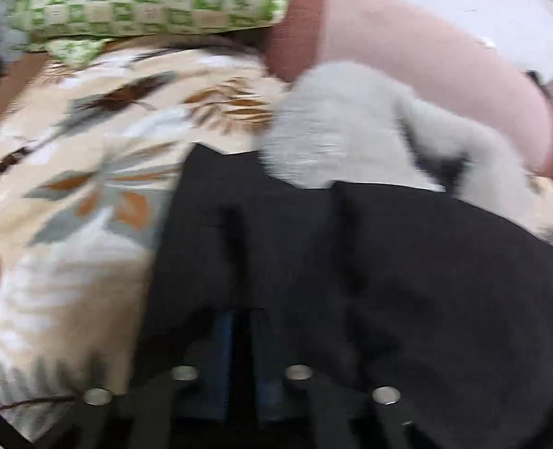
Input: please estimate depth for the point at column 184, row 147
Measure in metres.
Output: 0.272 m, roughly.
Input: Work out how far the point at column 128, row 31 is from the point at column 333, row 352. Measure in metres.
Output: Roughly 0.513 m in a straight line.
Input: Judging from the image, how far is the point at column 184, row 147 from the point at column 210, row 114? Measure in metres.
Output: It comes to 0.067 m.
